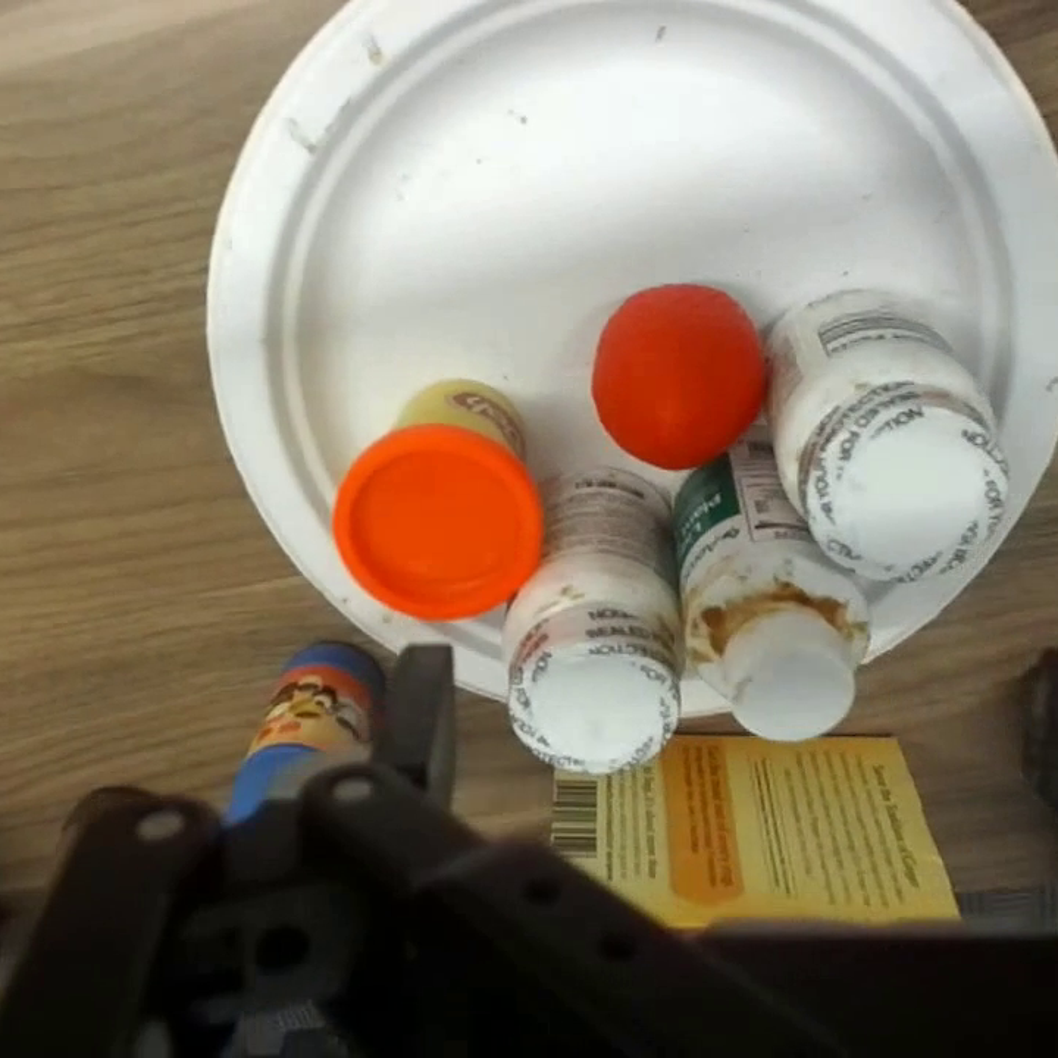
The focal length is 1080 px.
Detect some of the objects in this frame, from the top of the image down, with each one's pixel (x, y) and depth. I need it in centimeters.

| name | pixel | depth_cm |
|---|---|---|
| red ball | [679, 372] | 24.9 |
| white bottle | [886, 447] | 21.1 |
| orange lid container | [440, 519] | 25.9 |
| white bottle | [776, 628] | 22.5 |
| white bottle | [591, 641] | 23.7 |
| blue orange tube | [326, 697] | 31.8 |
| yellow paper packet | [710, 830] | 31.3 |

